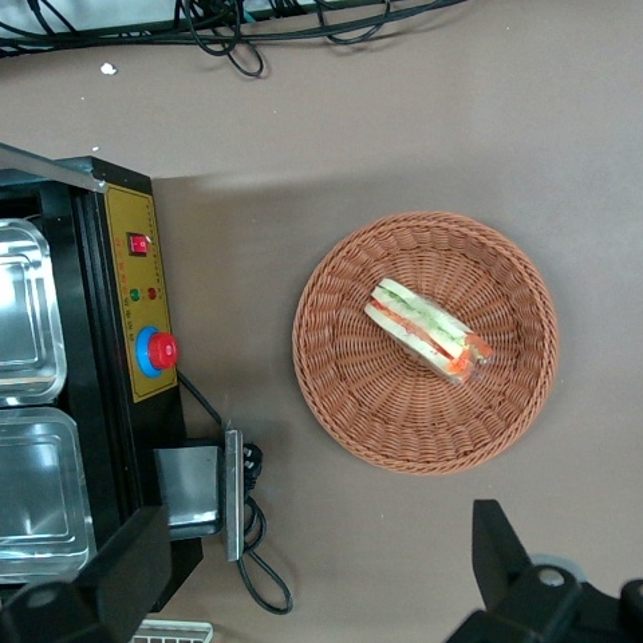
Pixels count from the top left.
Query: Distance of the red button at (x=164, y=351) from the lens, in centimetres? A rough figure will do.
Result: approx. 57 cm
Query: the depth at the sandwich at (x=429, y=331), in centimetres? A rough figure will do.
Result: approx. 52 cm
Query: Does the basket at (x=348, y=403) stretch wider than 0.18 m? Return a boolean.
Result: true
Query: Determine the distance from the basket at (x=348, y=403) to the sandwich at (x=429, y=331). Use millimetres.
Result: approx. 160 mm
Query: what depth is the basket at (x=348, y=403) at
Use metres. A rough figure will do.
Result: approx. 0.62 m
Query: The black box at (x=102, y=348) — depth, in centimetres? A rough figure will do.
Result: approx. 52 cm
